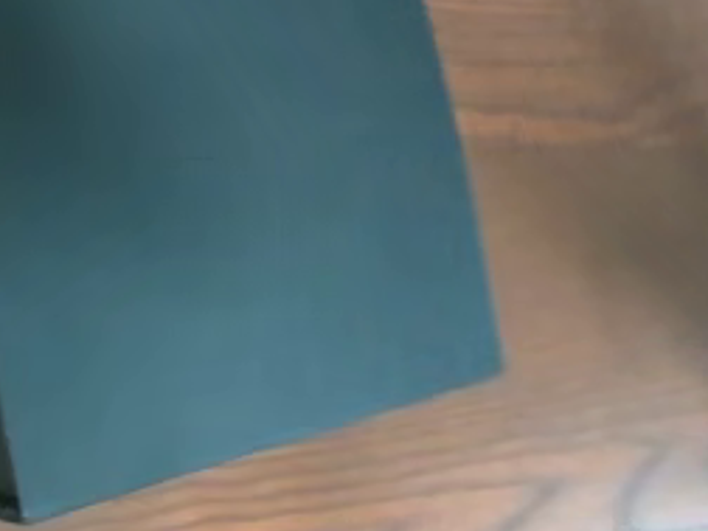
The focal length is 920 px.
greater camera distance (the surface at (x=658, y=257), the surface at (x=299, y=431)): the surface at (x=658, y=257)
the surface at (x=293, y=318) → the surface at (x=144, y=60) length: 0.10 metres
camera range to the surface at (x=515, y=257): 0.52 metres
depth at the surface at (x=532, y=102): 0.54 metres
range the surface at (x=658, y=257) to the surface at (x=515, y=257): 0.12 metres
